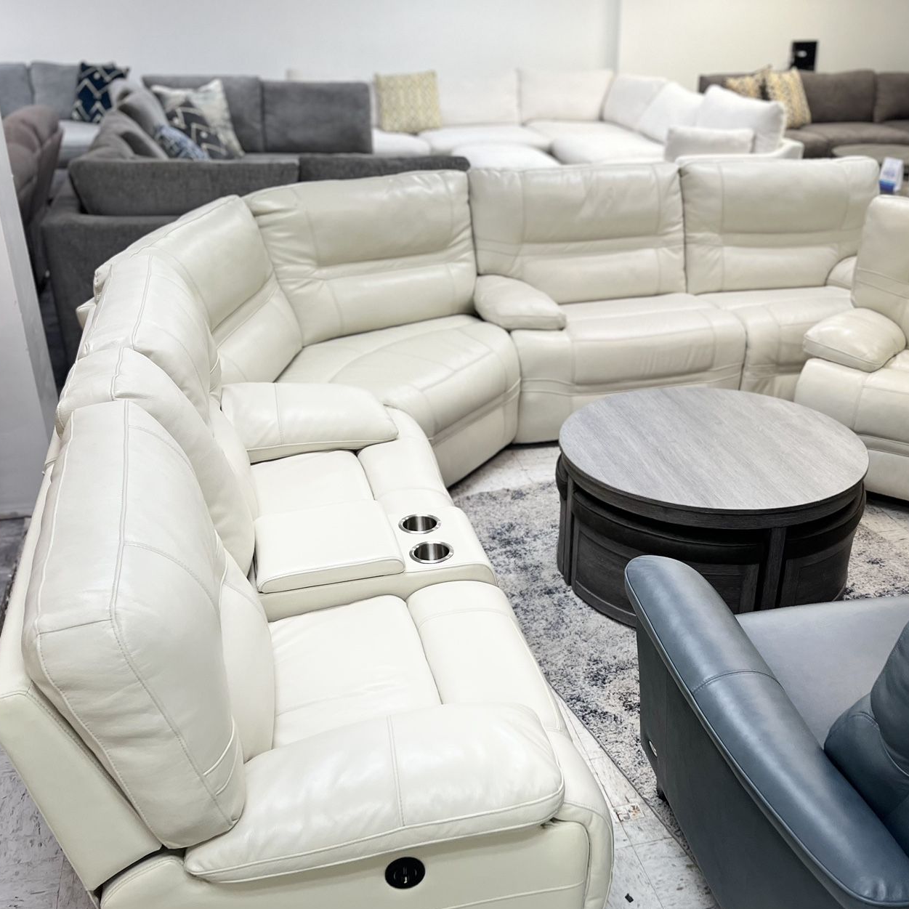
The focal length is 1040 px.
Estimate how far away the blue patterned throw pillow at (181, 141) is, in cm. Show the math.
Edge pixels: (163, 124), (202, 160)
True size ≈ 28.2 cm
Apparent size = √((202 − 163)² + (160 − 124)²) = 53 px
Distance = focal length × true size / apparent size = 1040 × 28.2 / 53 = 553.4 cm
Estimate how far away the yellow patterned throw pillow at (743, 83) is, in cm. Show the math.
Edge pixels: (722, 83), (765, 83)
True size ≈ 31.0 cm
Apparent size = 765 − 722 = 43 px
Distance = focal length × true size / apparent size = 1040 × 31.0 / 43 = 749.8 cm
